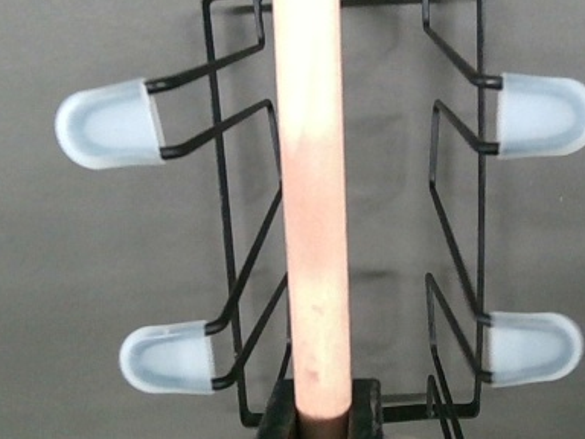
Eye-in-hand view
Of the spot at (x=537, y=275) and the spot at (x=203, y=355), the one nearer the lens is the spot at (x=203, y=355).
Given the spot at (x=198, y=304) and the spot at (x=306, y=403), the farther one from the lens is the spot at (x=198, y=304).
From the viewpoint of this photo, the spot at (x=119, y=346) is 36 cm away.
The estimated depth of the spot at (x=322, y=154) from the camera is 12 cm.
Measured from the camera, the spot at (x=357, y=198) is 32 cm away.
